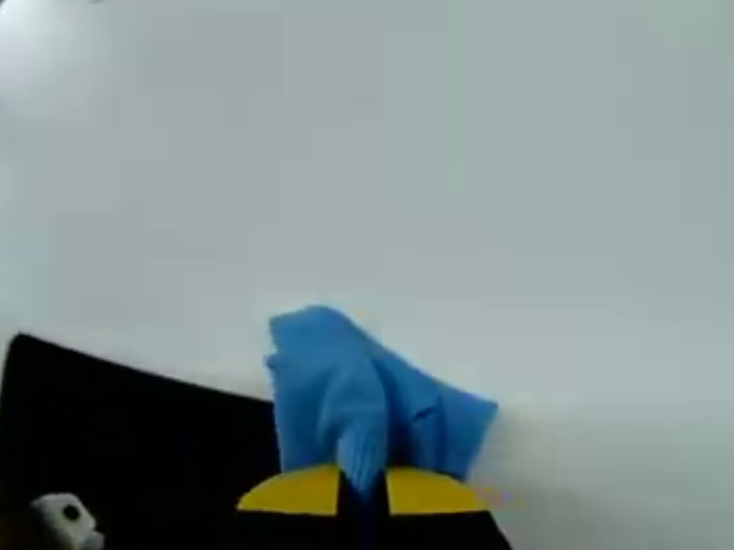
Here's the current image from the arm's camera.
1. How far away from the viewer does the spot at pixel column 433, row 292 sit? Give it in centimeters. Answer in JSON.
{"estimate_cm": 15.0}
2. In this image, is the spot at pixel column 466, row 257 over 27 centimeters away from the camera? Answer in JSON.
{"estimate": false}
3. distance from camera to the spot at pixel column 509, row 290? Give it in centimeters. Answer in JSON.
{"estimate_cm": 14.4}
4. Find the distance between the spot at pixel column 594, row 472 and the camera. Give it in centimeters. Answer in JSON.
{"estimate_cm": 11.9}
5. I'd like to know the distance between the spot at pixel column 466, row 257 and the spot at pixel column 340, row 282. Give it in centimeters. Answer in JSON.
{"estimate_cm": 4.6}
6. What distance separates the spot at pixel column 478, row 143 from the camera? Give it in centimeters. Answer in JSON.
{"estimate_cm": 16.4}
